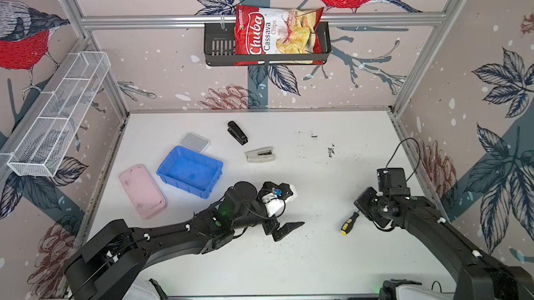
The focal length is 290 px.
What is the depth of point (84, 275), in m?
0.441
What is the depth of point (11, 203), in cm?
69.2
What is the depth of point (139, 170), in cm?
102.0
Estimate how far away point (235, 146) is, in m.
1.123
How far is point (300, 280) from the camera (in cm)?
81.1
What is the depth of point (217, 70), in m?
1.139
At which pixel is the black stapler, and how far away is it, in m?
(233, 128), 1.125 m
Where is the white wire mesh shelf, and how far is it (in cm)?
(36, 156), 69.9 cm
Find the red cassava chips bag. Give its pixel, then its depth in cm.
(259, 30), 89.0 cm
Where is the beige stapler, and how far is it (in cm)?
(261, 154), 105.7 cm
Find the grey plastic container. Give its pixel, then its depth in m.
(193, 141), 1.112 m
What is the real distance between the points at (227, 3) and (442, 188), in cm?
97.2
